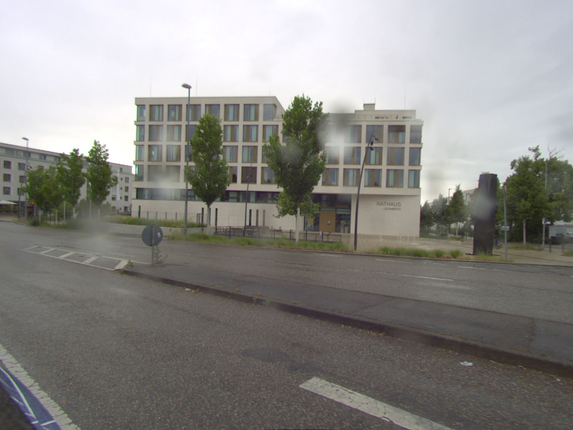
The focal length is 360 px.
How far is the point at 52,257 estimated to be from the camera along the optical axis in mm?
13615

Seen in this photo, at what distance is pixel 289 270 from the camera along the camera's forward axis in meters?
10.4

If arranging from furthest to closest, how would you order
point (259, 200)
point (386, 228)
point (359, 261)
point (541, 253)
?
point (259, 200)
point (386, 228)
point (541, 253)
point (359, 261)

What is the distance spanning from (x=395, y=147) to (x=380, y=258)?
42.8 meters

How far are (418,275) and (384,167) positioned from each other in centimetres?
4615

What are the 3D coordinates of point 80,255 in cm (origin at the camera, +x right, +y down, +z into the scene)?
(-824, 157, 1474)

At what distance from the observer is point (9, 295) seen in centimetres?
725

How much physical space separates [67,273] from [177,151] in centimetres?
5248

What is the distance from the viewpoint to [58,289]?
7606 millimetres

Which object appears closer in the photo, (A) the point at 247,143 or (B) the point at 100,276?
(B) the point at 100,276

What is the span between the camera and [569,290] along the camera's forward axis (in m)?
7.23

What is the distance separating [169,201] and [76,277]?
5272 cm

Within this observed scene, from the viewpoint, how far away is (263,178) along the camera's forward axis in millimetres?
57205

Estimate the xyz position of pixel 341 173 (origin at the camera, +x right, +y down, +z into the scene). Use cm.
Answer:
(848, -615, 5460)

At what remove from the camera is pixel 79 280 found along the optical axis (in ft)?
28.9

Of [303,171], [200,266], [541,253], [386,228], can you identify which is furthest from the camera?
[386,228]

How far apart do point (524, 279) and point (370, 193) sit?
4608 centimetres

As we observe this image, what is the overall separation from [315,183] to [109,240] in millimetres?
13829

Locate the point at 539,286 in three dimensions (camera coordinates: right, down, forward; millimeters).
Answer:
(5588, 1544, 7650)

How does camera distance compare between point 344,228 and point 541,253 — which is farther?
point 344,228

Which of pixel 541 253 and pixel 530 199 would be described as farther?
pixel 530 199

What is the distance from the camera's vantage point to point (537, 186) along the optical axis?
28487 mm

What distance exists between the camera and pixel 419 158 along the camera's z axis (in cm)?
5275
